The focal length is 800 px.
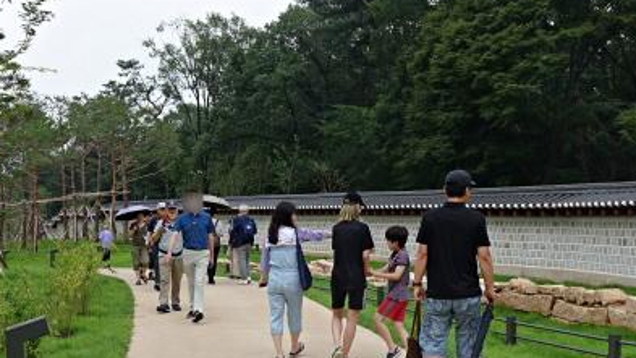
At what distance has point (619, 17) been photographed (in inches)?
1227

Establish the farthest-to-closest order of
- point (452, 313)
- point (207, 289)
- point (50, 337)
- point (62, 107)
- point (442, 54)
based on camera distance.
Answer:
point (62, 107) > point (442, 54) > point (207, 289) > point (50, 337) > point (452, 313)

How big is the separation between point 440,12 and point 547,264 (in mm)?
18953

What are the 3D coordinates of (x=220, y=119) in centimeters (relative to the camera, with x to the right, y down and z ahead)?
(-636, -389, 5235)

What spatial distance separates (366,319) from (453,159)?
80.9 ft

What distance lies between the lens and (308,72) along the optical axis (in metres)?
48.2

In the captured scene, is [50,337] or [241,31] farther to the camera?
[241,31]

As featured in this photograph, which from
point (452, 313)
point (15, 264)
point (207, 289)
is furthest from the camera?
point (15, 264)

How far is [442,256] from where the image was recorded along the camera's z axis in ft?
19.6

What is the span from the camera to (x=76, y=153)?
42765mm

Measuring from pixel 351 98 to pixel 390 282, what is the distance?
41072mm

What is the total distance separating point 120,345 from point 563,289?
301 inches

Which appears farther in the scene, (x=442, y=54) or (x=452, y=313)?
(x=442, y=54)

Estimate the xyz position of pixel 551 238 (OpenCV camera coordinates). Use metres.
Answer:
(6.19, 1.60, 21.09)

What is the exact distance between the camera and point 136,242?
18.5 m

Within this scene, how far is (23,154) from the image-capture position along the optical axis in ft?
119

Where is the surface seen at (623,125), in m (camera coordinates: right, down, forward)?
(12.14, -2.10, 31.75)

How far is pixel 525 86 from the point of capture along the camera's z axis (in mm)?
30724

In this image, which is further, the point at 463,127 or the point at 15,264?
the point at 463,127

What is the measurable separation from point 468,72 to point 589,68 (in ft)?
24.2

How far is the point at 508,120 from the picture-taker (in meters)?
32.8

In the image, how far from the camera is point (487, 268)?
5.98 m

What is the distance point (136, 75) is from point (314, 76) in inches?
784
